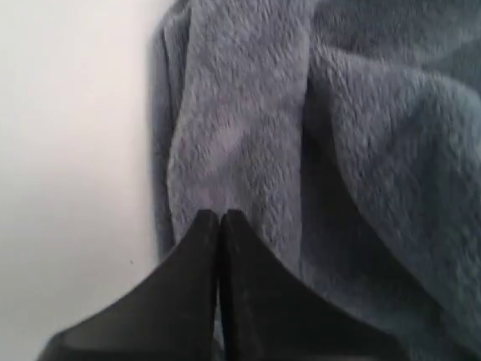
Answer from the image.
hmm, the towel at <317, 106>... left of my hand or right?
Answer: right
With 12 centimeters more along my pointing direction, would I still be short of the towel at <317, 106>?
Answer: No.
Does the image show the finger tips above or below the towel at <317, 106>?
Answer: Below.
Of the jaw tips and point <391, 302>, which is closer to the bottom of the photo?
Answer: Point <391, 302>.
